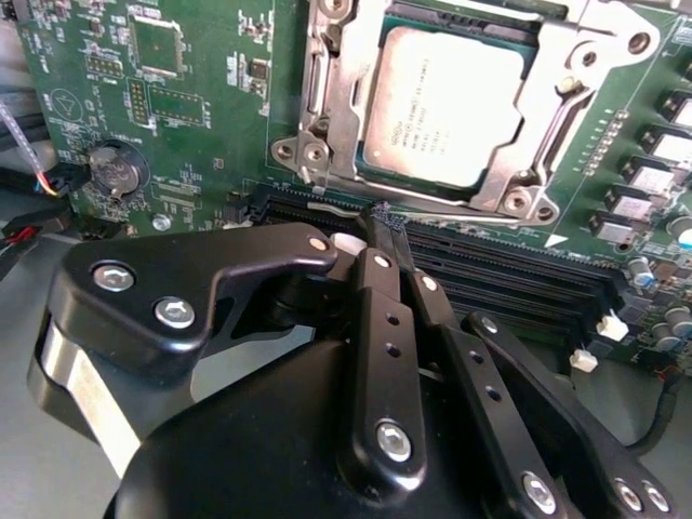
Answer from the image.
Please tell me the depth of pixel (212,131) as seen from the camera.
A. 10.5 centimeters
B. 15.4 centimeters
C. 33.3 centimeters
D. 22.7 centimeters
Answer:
B
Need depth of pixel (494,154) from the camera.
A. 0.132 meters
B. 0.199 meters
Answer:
A
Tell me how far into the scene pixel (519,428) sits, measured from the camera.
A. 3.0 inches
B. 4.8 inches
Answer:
A
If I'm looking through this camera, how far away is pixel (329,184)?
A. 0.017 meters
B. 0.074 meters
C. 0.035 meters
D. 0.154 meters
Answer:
D
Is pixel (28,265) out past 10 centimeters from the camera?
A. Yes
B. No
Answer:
A
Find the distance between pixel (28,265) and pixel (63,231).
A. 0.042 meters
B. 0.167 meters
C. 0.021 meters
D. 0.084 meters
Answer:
C
